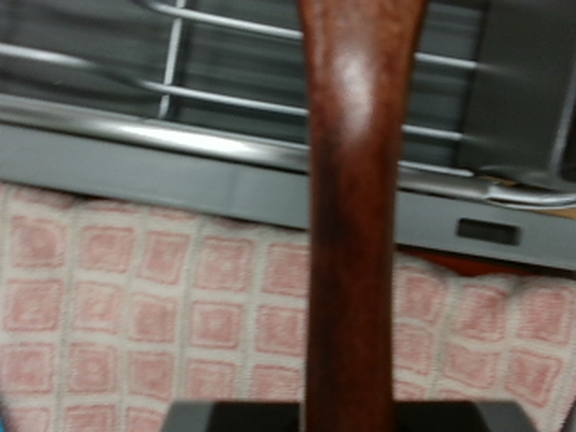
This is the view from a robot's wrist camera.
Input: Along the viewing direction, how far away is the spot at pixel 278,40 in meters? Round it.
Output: Approximately 0.24 meters.
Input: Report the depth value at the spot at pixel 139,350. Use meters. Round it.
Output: Looks like 0.20 meters.
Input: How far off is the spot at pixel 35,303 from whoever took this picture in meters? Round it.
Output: About 0.19 meters.
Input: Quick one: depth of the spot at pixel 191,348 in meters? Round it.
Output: Close to 0.19 meters.
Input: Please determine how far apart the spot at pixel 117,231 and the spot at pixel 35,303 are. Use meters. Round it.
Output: About 0.04 meters.
